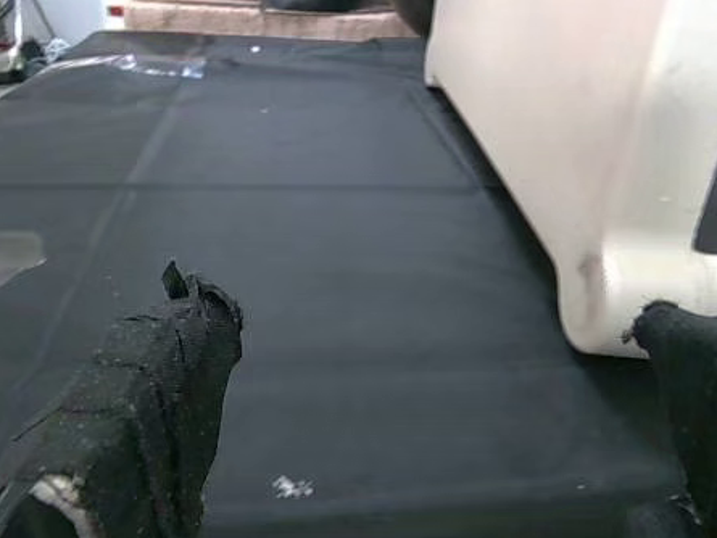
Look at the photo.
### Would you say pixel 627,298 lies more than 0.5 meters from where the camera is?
no

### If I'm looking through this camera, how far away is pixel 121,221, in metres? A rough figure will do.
approx. 0.38 meters

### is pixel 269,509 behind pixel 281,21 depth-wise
no

